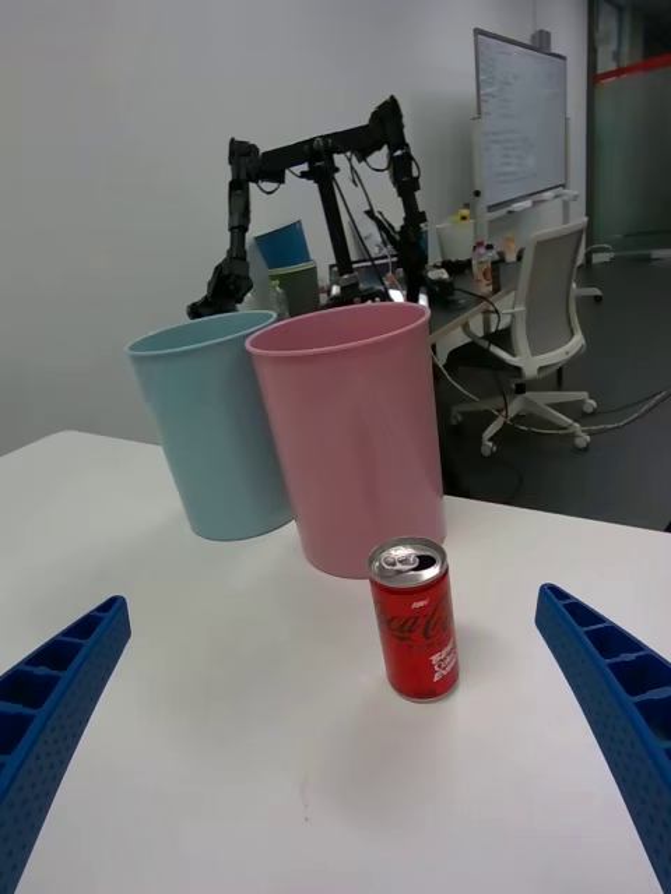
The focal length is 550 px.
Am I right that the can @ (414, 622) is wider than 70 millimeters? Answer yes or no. no
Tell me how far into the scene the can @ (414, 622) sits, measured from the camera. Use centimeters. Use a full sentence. Along the camera's viewing axis, the can @ (414, 622) is 34.4 centimeters out.
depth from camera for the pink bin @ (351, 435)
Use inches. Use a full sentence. The distance between the lens and the pink bin @ (351, 435) is 17.6 inches.
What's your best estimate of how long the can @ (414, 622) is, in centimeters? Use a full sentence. The longest visible dimension of the can @ (414, 622) is 11.3 centimeters.
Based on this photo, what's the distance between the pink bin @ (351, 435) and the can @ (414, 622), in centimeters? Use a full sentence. A straight line from the pink bin @ (351, 435) to the can @ (414, 622) would be 16.2 centimeters long.
